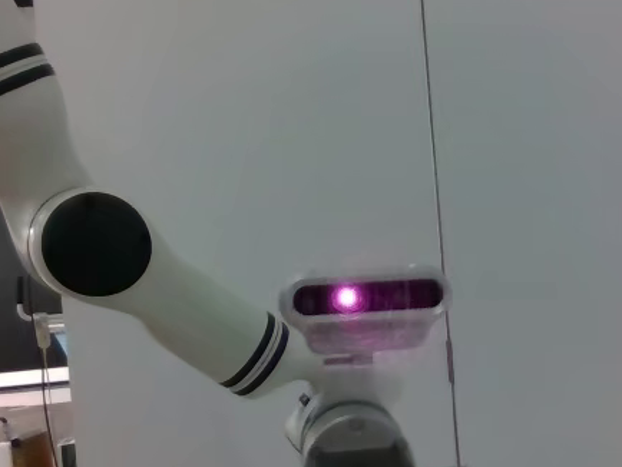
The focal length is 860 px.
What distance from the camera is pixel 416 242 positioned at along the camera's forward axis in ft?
2.637

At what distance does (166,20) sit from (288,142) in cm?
15.4

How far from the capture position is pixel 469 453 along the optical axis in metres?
0.807

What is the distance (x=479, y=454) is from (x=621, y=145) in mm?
320

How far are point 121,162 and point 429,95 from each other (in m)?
0.288

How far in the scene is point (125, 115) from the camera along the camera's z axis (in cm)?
81.0

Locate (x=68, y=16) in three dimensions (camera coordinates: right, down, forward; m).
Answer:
(-0.217, -0.194, 0.814)

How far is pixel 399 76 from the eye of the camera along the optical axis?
80.4cm

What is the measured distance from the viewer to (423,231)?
2.637 ft

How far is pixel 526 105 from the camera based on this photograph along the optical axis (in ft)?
2.624

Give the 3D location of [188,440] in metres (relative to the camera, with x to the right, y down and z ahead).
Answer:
(-0.112, 0.189, 0.796)

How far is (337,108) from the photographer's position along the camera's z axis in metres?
0.806

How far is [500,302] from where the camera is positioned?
2.650 ft

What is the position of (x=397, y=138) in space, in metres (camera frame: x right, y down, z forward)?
(0.080, -0.088, 0.804)

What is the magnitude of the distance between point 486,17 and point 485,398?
1.164 feet

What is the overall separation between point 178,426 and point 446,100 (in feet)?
1.269

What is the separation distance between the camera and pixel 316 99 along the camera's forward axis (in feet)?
2.646

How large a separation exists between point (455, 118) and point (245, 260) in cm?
23.4
